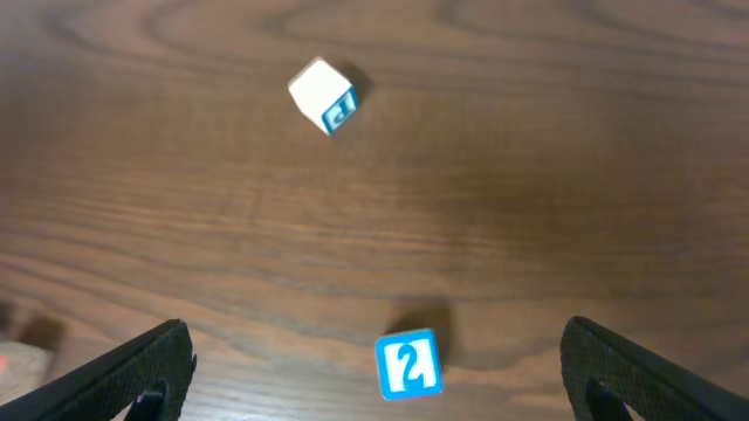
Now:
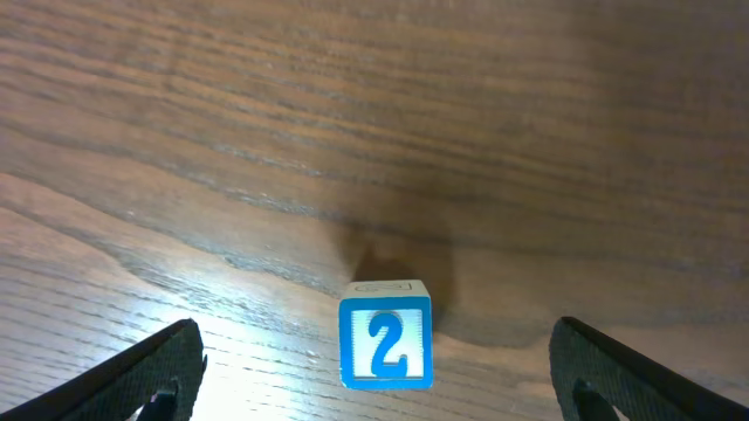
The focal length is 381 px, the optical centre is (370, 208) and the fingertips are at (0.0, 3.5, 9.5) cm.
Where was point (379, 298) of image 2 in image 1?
[401, 336]
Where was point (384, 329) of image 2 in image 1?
[406, 356]
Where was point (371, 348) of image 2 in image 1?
[400, 370]
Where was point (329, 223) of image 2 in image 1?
[363, 299]
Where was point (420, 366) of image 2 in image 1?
[433, 379]
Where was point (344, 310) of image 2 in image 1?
[379, 346]
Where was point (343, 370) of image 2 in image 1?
[383, 388]
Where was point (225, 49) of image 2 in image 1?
[285, 198]
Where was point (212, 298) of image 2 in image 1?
[290, 361]
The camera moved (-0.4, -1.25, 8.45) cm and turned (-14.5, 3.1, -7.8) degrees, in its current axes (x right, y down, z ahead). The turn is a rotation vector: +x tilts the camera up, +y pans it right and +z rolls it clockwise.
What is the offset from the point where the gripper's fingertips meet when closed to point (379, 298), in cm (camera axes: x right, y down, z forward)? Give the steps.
In image 1: (401, 336)
Lens distortion: small
With the camera's turn undone = (401, 336) rotated by (14.5, -3.1, 7.8) degrees = (369, 237)
Parallax in y = 237 − 298 = -61 px
Pixels from centre = 237 − 208 = 29 px
Depth = (focal length × move down − pixels from centre × move ahead) ÷ parallax = (381 × (-1.25) − 29 × 8.45) ÷ (-61) = (-476.25 − 245.05) ÷ (-61) = -721.3 ÷ (-61) = 11.8 cm
Right of the camera = (x − centre x) × depth ÷ focal length = (379 − 370) × 11.8 ÷ 381 = 0.3 cm
Down from the camera = (y − centre y) × depth ÷ focal length = (298 − 208) × 11.8 ÷ 381 = 2.8 cm
Offset = (right, down, depth) − fingertips = (0.3, 2.8, 11.8) − (0.0, 3.5, 9.5) = (0.3, -0.7, 2.3) cm
If I closed now, would that point be between the fingertips? no
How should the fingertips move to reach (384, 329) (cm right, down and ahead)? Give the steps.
In image 1: (406, 356)
Lens distortion: small
With the camera's turn undone = (406, 356) rotated by (14.5, -3.1, 7.8) degrees = (371, 255)
Parallax in y = 255 − 329 = -74 px
Pixels from centre = 255 − 208 = 47 px
Depth = (focal length × move down − pixels from centre × move ahead) ÷ parallax = (381 × (-1.25) − 47 × 8.45) ÷ (-74) = (-476.25 − 397.15) ÷ (-74) = -873.4 ÷ (-74) = 11.8 cm
Right of the camera = (x − centre x) × depth ÷ focal length = (384 − 370) × 11.8 ÷ 381 = 0.4 cm
Down from the camera = (y − centre y) × depth ÷ focal length = (329 − 208) × 11.8 ÷ 381 = 3.7 cm
Offset = (right, down, depth) − fingertips = (0.4, 3.7, 11.8) − (0.0, 3.5, 9.5) = (0.4, 0.2, 2.3) cm
If I closed now, would that point be between the fingertips? no
